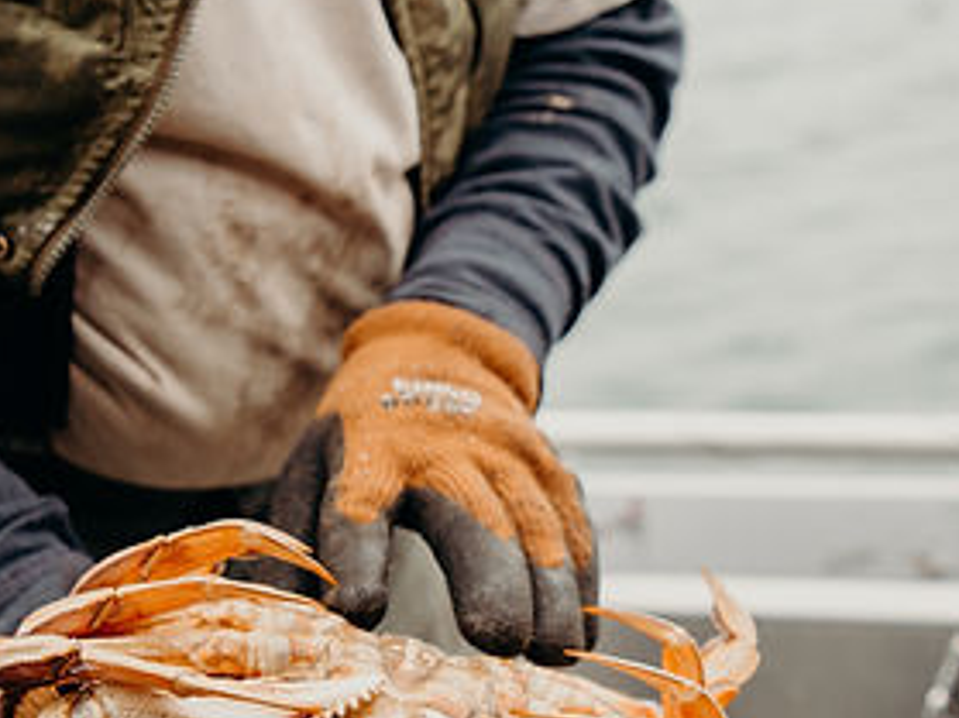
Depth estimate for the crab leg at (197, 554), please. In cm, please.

Depth: 124.4 cm.

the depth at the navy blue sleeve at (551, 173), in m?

About 1.522 m from the camera.

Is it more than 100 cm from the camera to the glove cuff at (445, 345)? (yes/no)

yes

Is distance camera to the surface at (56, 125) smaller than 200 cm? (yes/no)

yes

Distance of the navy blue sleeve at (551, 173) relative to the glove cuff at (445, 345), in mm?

About 168 mm.

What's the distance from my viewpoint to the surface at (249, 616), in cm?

122.4 cm or so.

